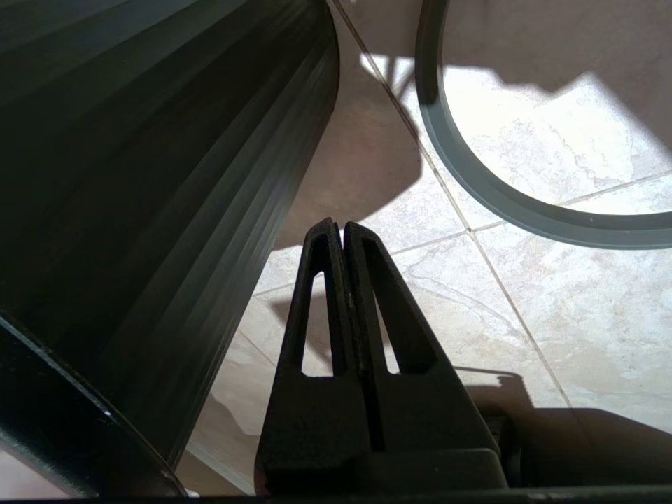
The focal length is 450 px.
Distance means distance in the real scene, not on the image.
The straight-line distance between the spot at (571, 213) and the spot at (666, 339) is 6.1in.
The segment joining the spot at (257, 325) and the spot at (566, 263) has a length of 12.9in.
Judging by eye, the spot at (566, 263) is 14.1in from the camera.
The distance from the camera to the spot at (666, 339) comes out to 15.0in.
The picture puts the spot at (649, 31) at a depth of 9.7in.
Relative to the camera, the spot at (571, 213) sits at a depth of 12.8in.
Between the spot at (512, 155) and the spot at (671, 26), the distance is 4.0in.
